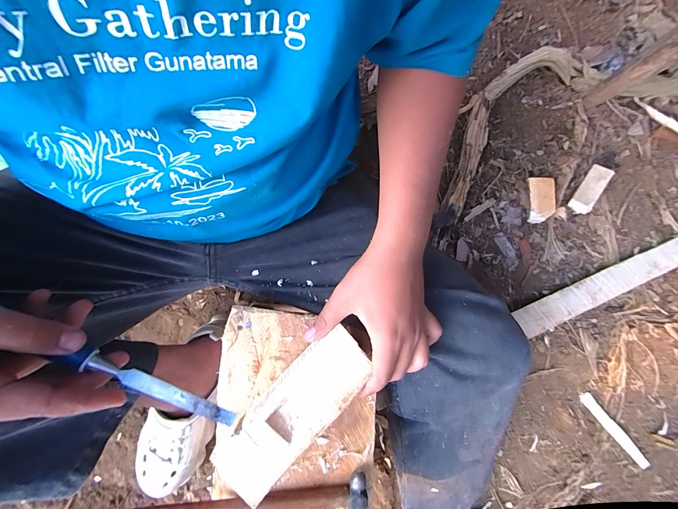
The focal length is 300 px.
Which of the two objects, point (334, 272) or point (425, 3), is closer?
point (425, 3)

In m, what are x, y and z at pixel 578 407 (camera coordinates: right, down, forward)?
(0.464, 0.296, 0.588)

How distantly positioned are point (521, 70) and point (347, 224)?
1.596 ft

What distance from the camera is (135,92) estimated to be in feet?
0.589

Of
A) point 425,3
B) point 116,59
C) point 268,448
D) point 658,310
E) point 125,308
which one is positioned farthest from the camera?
point 658,310

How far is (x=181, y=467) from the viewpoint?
1.516 ft

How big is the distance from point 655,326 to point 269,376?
0.759 metres

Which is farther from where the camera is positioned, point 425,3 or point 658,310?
point 658,310

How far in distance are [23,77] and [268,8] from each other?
5.20 inches

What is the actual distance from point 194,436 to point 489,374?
0.431 m

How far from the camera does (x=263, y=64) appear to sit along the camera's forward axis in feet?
0.606

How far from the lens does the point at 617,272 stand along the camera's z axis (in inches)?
23.38

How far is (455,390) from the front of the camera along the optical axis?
0.362 m

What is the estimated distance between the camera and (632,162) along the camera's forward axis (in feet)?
2.161

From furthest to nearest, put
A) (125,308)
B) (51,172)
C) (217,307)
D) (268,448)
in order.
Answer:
1. (217,307)
2. (125,308)
3. (268,448)
4. (51,172)

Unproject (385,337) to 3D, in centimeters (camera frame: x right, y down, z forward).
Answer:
(4.3, 7.6, 27.8)

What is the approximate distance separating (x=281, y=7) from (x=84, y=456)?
1.548 ft

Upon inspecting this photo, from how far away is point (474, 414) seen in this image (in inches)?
15.00

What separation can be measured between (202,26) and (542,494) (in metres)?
0.864

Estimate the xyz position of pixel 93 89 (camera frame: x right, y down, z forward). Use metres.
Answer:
(-0.141, -0.095, 0.172)

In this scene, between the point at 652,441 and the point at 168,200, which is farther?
the point at 652,441

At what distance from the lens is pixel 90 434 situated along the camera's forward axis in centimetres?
34.1

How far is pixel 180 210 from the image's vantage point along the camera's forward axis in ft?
0.786
